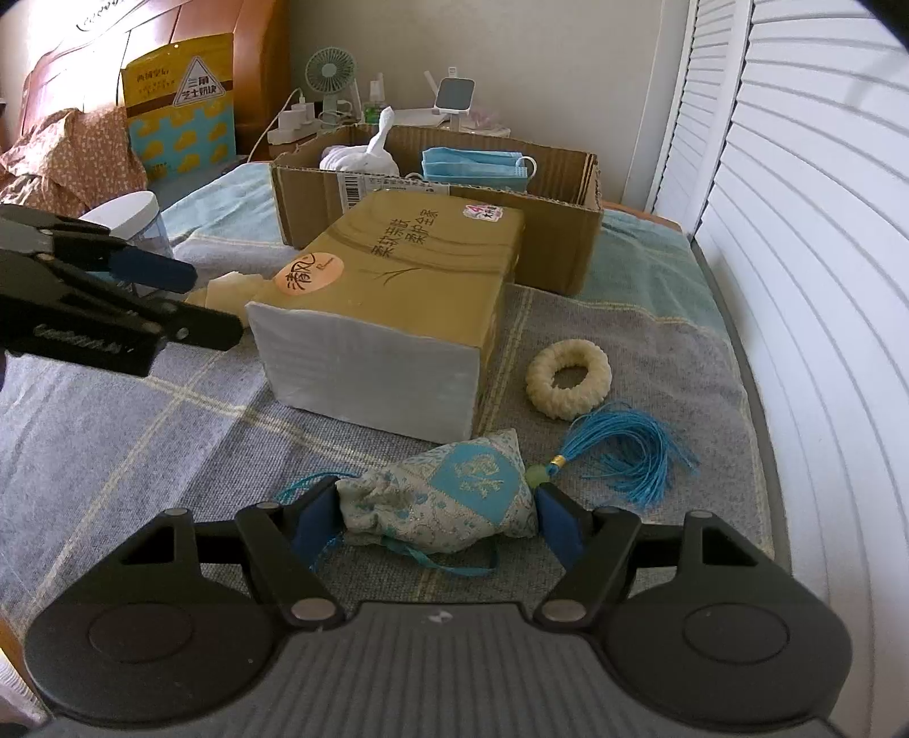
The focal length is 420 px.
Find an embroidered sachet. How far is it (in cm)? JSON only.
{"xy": [449, 500], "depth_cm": 12.6}
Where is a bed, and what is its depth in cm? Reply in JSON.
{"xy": [142, 409], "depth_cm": 18.8}
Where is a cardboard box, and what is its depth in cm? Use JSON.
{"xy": [563, 239], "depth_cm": 23.6}
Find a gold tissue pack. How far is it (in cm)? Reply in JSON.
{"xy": [398, 273], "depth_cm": 16.5}
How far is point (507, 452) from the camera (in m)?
0.14
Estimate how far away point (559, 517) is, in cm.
11.0
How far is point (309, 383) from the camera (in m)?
0.17
